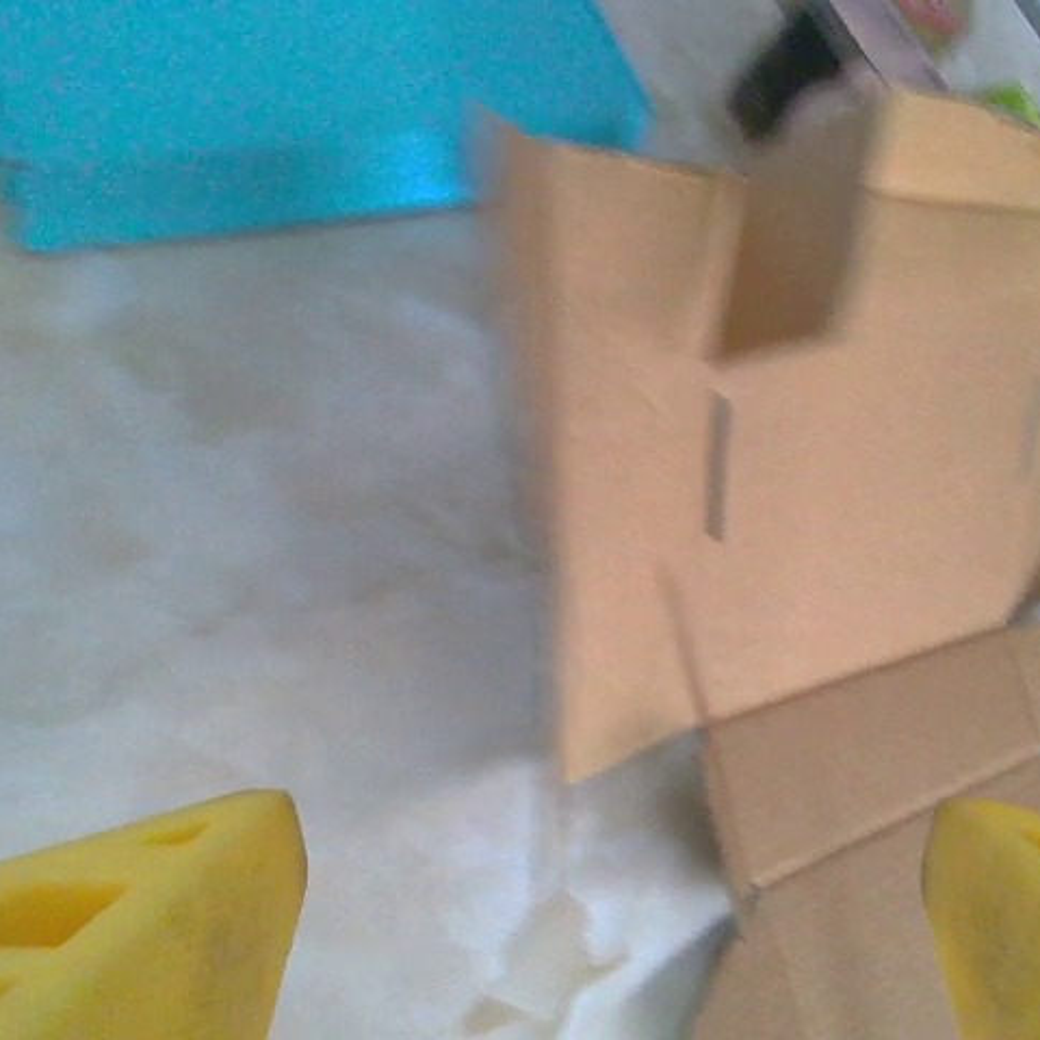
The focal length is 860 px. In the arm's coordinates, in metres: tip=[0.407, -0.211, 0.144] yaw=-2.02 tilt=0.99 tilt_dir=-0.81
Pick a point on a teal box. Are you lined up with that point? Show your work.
Teal box: pixel (128, 120)
Going straight down, the gripper lands at: (347, 883)
Gap right in the image ~ -0.084 m
Gap up in the image ~ 0.165 m
Image right, in the arm's axes = (cos(yaw), sin(yaw)) = (cos(-2.02), sin(-2.02)) = (-0.434, -0.901)
Image up, in the arm's axes = (-sin(yaw), cos(yaw)) = (0.901, -0.434)
Move = gap right * image right + gap up * image up = -0.084 * (-0.434, -0.901) + 0.165 * (0.901, -0.434) = (0.185, 0.004) m
New position = tip + move = (0.407, -0.211) + (0.185, 0.004) = (0.592, -0.207) m
Distance to move = sqrt(0.185**2 + 0.004**2) = 0.185 m
Lined up (within 0.02 m)? 0.185 >= 0.02, so no
